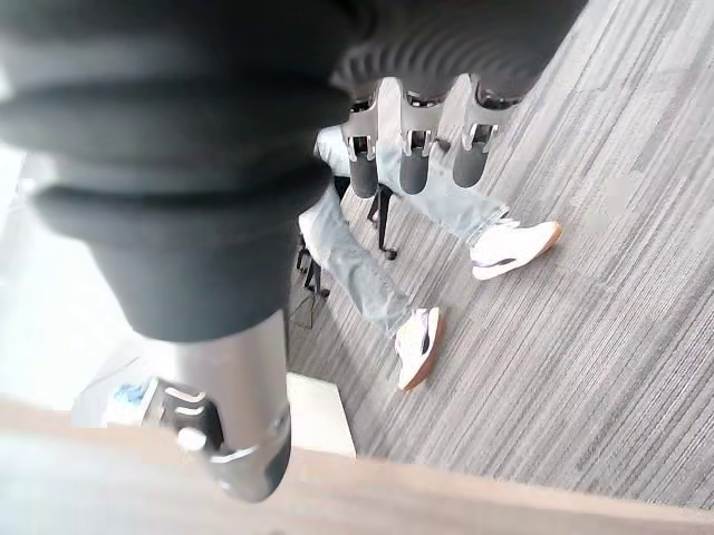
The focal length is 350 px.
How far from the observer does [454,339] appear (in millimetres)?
1123

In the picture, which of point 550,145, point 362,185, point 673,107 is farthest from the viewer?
point 550,145

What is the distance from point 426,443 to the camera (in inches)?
43.14

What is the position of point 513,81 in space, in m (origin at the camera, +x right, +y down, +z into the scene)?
(0.045, -0.052, 0.091)

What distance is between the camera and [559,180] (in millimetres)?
976

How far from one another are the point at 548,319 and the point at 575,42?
0.853m

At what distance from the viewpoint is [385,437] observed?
1259mm

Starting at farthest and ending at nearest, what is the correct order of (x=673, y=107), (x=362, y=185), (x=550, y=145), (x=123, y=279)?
(x=550, y=145), (x=673, y=107), (x=362, y=185), (x=123, y=279)

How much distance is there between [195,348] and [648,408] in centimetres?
87.2

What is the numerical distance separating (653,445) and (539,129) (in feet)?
2.909

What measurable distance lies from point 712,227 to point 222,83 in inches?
37.09

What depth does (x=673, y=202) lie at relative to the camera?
72.1 cm

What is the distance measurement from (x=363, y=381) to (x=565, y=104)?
1.170 meters

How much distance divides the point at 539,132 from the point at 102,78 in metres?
1.291

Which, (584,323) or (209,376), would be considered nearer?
(209,376)

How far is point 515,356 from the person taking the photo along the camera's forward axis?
3.042 feet

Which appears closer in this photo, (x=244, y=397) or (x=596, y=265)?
(x=244, y=397)

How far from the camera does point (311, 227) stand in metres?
1.187

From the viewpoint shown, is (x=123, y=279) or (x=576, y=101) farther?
(x=576, y=101)

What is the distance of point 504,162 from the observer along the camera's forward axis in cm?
117.2

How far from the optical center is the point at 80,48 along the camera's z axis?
42 millimetres

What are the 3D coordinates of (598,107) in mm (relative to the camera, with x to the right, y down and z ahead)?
(683, -468, 931)

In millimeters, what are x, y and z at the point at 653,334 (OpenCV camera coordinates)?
(610, 98, 686)
